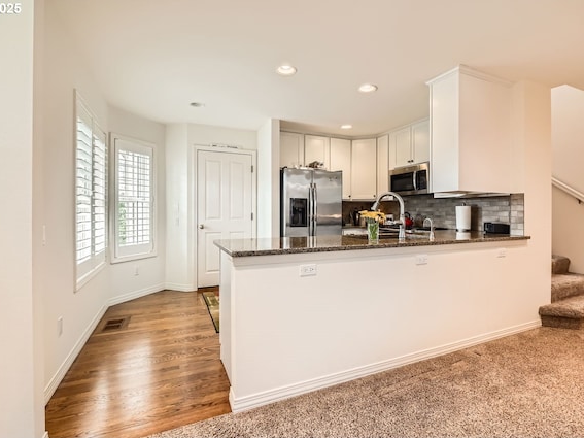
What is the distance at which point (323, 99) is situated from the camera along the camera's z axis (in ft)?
11.0

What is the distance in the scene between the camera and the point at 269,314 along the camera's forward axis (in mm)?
1830

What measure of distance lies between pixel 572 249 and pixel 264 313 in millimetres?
4182

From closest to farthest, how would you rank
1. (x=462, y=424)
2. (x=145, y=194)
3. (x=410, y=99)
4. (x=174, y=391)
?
(x=462, y=424) → (x=174, y=391) → (x=410, y=99) → (x=145, y=194)

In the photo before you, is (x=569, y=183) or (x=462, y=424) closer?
(x=462, y=424)

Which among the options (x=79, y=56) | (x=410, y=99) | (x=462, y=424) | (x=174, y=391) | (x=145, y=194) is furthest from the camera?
(x=145, y=194)

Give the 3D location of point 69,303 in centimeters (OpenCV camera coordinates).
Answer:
(-167, 64, 237)

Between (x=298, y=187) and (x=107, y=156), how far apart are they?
2360 mm

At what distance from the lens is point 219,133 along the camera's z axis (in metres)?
4.67

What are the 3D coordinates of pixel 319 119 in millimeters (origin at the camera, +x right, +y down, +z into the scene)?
(377, -1332, 4058)

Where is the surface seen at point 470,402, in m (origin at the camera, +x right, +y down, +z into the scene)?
(1.06, 1.09, 1.78)

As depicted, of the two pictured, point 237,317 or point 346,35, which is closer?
point 237,317

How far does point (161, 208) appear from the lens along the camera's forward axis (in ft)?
14.9

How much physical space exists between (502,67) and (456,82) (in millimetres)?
397

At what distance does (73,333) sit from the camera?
96.8 inches

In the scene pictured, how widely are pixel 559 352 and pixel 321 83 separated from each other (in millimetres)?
3081

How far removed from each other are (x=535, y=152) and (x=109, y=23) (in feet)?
12.1

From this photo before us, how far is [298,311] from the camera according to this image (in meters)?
1.90

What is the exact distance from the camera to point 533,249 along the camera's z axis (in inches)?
113

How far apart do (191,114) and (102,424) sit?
3446mm

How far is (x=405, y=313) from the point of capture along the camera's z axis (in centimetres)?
223

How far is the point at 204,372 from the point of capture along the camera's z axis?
2.23 m

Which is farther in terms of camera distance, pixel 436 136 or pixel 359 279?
pixel 436 136
